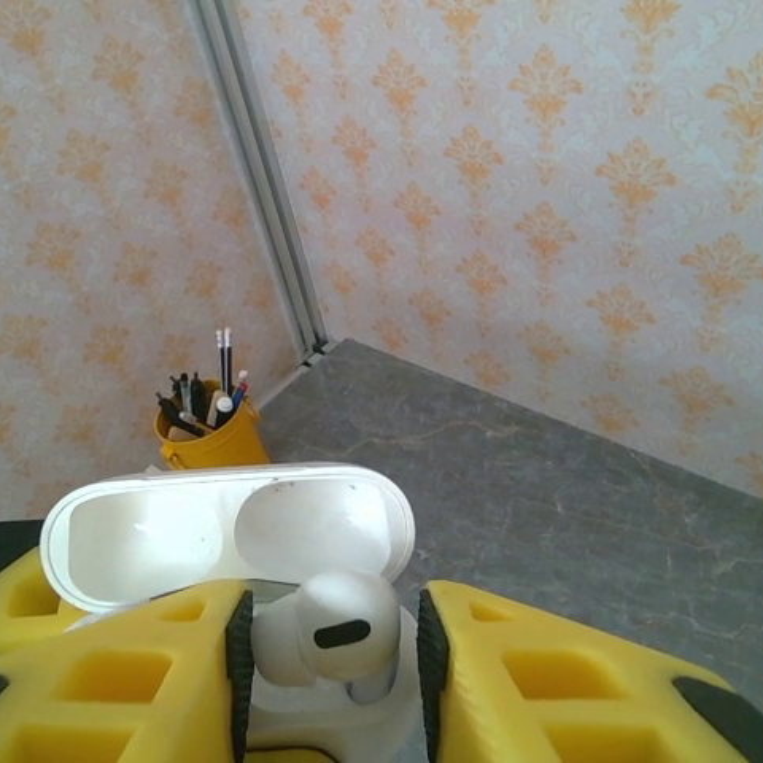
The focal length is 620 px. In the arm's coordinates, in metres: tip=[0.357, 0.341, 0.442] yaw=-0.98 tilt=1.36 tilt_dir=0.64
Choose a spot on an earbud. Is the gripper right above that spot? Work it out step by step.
Earbud: pixel (334, 631)
Going straight down, the gripper lands at: (337, 610)
Error right in the picture ≈ 0.001 m
Error up in the picture ≈ -0.006 m
Picture right, in the arm's axes = (cos(yaw), sin(yaw)) = (cos(-0.98), sin(-0.98)) = (0.557, -0.830)
Picture up, in the arm's axes = (-sin(yaw), cos(yaw)) = (0.830, 0.557)
Move = error right · picture right + error up · picture up = 0.001 · (0.557, -0.830) + (-0.006) · (0.830, 0.557) = (-0.004, -0.004) m
Goal = tip + move = (0.357, 0.341) + (-0.004, -0.004) = (0.353, 0.337) m
Distance to move = √((-0.004)² + (-0.004)²) = 0.006 m
Lined up (within 0.02 m)? 0.006 < 0.02, so yes
